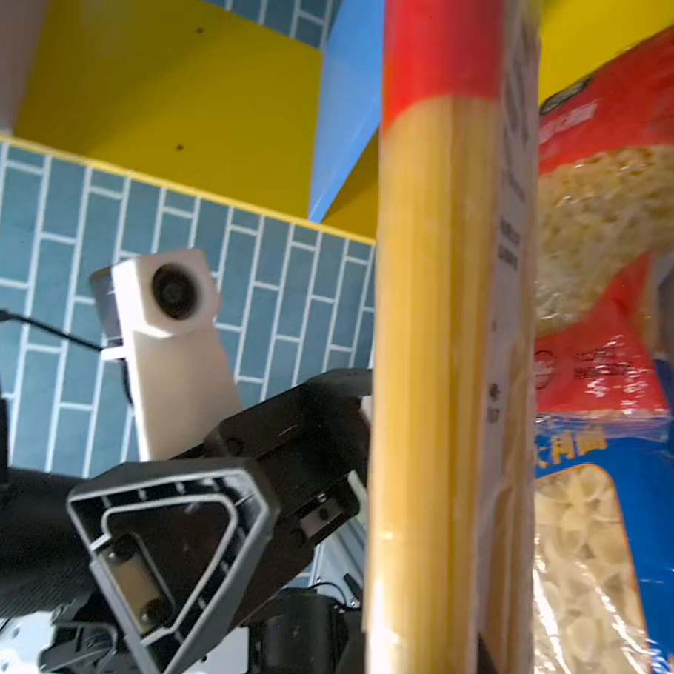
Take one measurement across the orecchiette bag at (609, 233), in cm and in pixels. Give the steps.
Real size ≈ 19.0 cm
Edge pixels: (577, 414), (643, 43)
Size in the image = √((643 - 577)² + (414 - 43)²) = 377 px
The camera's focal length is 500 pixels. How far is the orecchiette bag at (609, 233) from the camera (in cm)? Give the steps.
Depth = focal length · real size / size in the image = 500 · 19.0 / 377 = 25.2 cm
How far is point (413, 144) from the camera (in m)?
0.06
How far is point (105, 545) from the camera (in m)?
0.14
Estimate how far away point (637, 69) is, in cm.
26.8
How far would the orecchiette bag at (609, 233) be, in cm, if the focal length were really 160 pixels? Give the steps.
Depth = focal length · real size / size in the image = 160 · 19.0 / 377 = 8.1 cm
